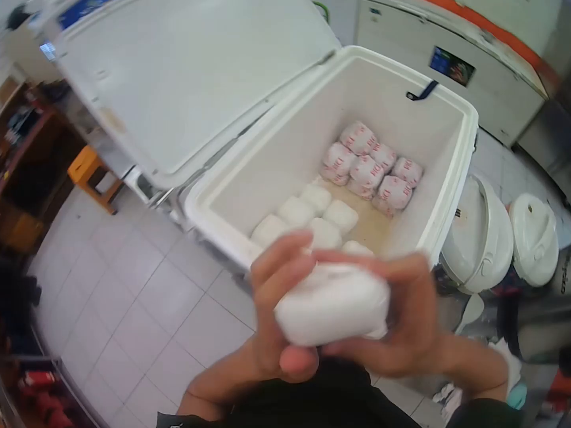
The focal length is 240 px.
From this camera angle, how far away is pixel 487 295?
0.51 meters

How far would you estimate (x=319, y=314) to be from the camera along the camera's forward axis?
127mm

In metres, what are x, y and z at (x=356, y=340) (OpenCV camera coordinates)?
(0.048, 0.083, 0.141)

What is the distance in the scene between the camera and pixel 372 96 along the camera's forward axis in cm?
49.5

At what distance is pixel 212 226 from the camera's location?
28.4 centimetres

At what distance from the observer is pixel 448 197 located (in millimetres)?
287

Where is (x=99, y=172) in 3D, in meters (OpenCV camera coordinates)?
(-1.550, -0.359, 1.587)

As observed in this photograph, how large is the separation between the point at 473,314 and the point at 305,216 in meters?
0.58

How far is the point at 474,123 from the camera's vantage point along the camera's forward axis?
1.075 feet

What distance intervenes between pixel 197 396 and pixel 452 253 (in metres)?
0.50

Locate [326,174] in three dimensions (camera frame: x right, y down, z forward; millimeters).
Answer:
(107, -101, 620)

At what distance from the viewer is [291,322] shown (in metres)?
0.13

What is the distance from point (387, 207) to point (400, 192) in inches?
2.06

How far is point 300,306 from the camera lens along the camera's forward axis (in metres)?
0.13

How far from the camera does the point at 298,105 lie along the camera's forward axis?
0.37 m
